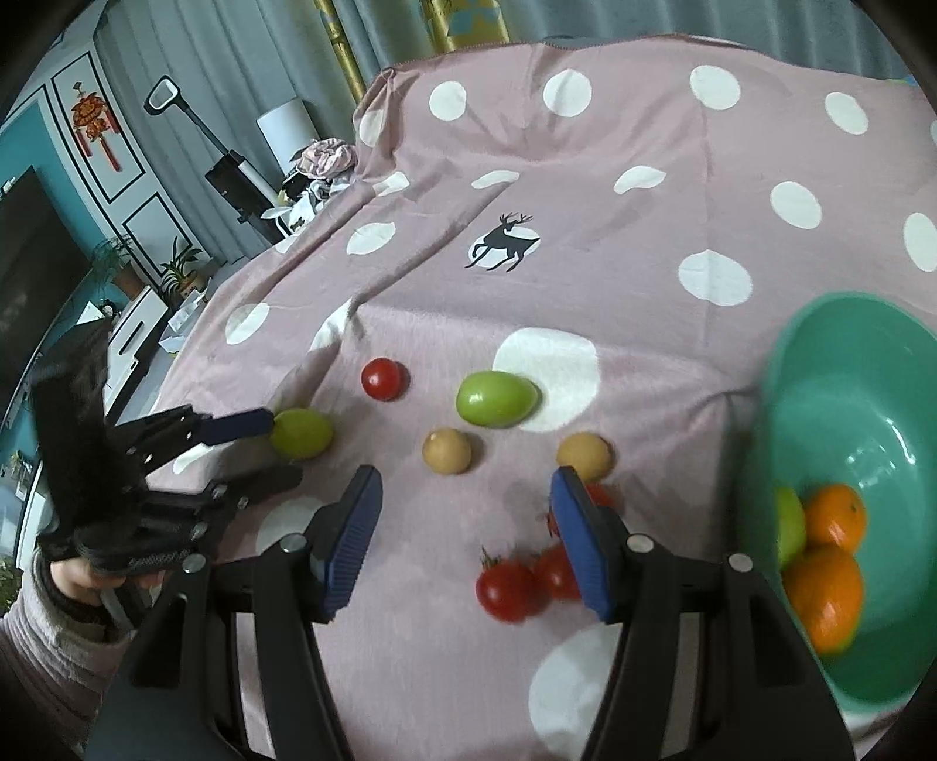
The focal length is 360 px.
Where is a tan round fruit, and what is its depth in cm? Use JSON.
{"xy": [447, 448], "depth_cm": 19.4}
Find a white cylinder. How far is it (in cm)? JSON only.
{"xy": [287, 127], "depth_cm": 80.7}
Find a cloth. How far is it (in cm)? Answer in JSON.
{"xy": [613, 225], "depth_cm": 30.5}
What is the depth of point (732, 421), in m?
0.144
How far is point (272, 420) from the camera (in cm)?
21.1
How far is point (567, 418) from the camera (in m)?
0.206
